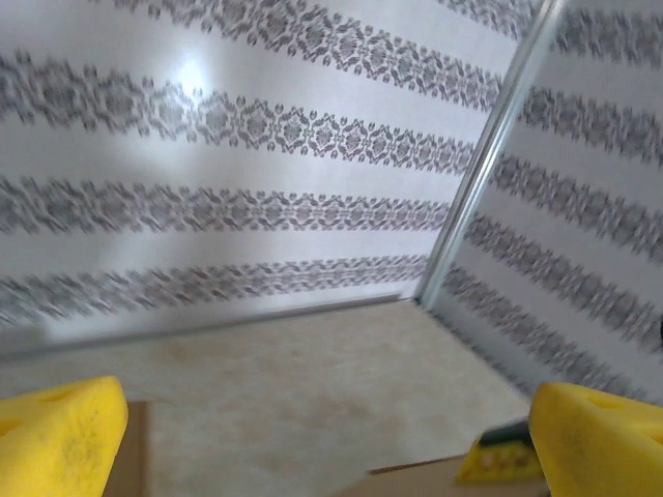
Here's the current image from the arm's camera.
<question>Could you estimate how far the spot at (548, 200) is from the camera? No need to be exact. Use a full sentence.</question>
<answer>The spot at (548, 200) is at a depth of 77 cm.</answer>
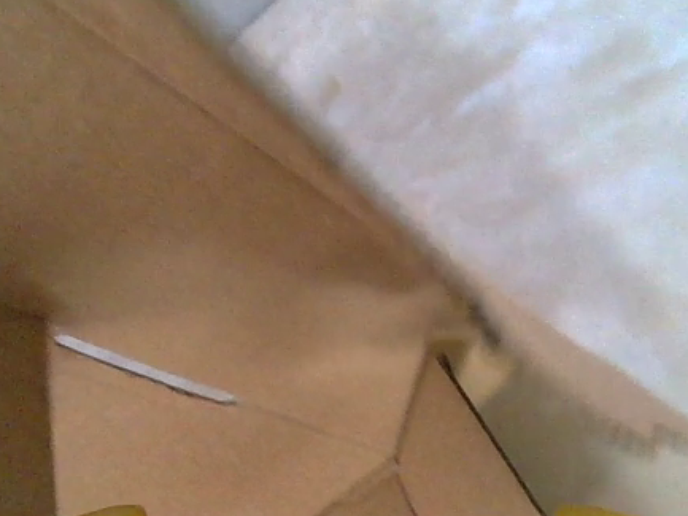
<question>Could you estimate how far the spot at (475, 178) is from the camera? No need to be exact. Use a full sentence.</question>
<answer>The spot at (475, 178) is at a depth of 19 cm.</answer>
